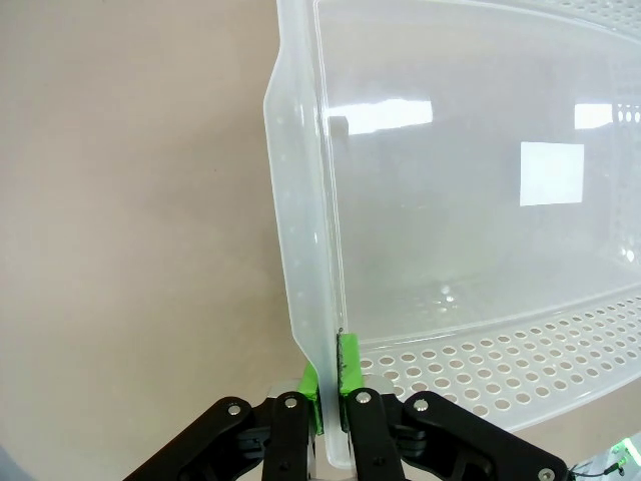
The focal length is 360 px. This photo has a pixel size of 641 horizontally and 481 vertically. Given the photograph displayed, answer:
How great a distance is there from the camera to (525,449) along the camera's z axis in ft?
0.224

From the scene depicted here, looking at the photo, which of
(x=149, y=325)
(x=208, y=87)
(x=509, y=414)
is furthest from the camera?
(x=149, y=325)

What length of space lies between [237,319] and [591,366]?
0.695ft

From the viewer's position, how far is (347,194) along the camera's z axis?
0.635ft

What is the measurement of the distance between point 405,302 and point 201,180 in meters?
0.137

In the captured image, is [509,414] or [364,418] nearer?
[364,418]

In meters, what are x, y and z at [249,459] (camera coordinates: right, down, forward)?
(-0.021, 0.063, 0.093)

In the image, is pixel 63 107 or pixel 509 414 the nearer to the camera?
pixel 509 414

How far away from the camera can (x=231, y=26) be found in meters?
0.170

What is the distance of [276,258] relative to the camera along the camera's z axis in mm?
204

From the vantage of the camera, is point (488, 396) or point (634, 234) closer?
point (488, 396)

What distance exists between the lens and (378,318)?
0.697ft

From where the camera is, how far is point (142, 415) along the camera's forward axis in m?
0.242

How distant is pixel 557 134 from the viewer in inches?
7.07

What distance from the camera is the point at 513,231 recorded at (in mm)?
197

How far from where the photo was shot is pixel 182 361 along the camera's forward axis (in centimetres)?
22.5

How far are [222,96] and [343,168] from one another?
3.02 inches

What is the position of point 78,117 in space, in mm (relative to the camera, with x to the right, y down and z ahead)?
(-152, -80, 183)

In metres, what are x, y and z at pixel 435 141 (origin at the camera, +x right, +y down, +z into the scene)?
(0.062, -0.056, 0.185)

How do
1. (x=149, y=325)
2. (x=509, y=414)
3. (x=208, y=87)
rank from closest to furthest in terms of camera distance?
(x=509, y=414), (x=208, y=87), (x=149, y=325)

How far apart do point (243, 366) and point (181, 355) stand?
43mm

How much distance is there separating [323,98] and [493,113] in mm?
96

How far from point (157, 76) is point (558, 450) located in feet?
1.429
